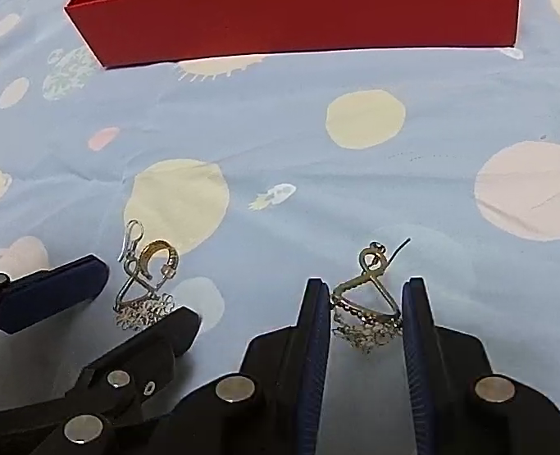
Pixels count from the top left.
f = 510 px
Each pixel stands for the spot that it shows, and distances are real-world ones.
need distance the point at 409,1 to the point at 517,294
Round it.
13 cm
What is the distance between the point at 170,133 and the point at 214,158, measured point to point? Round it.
3 cm
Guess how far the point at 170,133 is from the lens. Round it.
24 cm
